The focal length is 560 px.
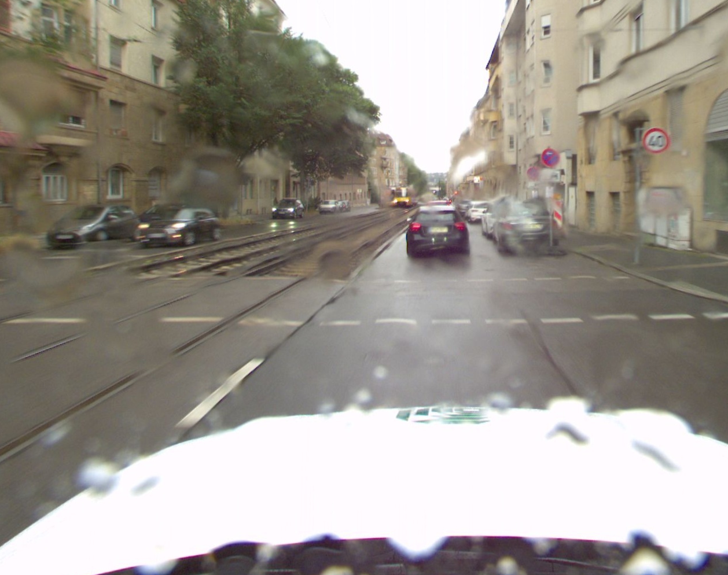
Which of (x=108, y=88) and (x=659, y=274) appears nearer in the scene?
(x=659, y=274)

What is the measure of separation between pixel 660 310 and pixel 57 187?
86.3 feet

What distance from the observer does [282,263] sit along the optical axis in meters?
15.0

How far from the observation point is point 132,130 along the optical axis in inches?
1216

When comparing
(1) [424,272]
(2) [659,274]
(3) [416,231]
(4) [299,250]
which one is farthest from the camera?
(4) [299,250]

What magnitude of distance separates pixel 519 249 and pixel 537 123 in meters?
17.2

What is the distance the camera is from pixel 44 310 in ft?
28.3

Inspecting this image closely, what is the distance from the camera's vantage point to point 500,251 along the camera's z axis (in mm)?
16135

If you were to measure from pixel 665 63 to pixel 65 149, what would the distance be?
944 inches

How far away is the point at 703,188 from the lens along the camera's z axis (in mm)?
12401

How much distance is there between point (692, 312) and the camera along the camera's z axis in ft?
23.0

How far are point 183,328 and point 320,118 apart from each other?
29.7 m

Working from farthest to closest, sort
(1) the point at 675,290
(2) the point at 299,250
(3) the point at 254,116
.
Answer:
1. (3) the point at 254,116
2. (2) the point at 299,250
3. (1) the point at 675,290

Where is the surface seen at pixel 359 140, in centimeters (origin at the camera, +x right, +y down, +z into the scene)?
(-28, -1406, 5324)

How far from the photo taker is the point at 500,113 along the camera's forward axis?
50.5m

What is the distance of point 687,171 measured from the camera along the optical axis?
1326 centimetres

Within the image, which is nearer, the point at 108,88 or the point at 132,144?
the point at 108,88

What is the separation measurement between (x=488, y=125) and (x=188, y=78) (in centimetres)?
5137

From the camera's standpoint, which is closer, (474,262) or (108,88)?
(474,262)

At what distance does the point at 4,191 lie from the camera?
76.1 feet

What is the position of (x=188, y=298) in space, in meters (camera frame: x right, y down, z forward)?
(-2.67, 0.11, 9.29)

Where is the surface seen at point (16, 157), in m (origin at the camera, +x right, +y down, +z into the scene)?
(-13.30, -5.11, 23.11)

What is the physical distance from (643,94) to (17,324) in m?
16.9
